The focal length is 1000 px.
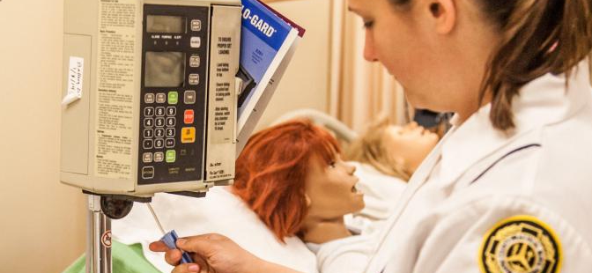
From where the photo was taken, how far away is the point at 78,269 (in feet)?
7.67

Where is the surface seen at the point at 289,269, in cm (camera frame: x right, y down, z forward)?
(-1, 21, 156)

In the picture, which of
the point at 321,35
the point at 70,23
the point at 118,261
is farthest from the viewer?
the point at 321,35

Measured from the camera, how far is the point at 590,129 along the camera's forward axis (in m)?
1.10

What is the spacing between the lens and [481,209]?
1.03 meters

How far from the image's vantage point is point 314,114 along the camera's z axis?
3.41 metres

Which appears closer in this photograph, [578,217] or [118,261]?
[578,217]

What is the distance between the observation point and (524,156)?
3.50ft

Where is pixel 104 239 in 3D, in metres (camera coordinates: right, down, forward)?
(-0.26, 0.14, 1.33)

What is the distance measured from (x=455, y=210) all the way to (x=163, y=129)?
38 centimetres

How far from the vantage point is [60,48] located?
2.63 m

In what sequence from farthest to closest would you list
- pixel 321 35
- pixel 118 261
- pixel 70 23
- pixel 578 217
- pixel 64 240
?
pixel 321 35 → pixel 64 240 → pixel 118 261 → pixel 70 23 → pixel 578 217

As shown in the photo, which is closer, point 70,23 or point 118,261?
point 70,23

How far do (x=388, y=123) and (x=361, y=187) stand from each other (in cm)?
42

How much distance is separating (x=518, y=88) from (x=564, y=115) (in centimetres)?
6

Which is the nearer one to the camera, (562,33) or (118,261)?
(562,33)

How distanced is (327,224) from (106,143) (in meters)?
1.55

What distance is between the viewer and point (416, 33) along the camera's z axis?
45.1 inches

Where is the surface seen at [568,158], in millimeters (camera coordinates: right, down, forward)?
(278, 22, 1058)

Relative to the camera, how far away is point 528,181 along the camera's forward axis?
104cm

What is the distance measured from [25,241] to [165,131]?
5.09 feet

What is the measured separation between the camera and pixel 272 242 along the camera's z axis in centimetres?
251

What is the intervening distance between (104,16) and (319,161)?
1503mm
